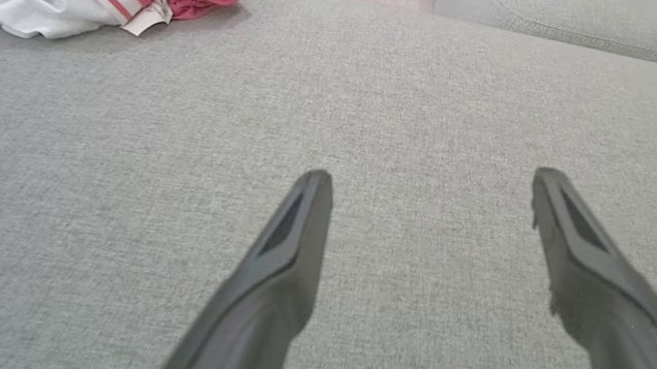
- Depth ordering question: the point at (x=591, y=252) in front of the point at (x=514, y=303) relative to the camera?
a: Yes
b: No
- a
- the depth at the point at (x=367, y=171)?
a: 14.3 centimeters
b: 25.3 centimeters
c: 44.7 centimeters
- b
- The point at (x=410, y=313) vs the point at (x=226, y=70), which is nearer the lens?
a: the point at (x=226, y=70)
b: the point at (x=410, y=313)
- b
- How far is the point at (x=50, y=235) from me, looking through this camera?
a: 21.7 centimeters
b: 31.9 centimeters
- a
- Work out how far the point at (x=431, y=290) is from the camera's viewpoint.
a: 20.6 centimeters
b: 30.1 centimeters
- a
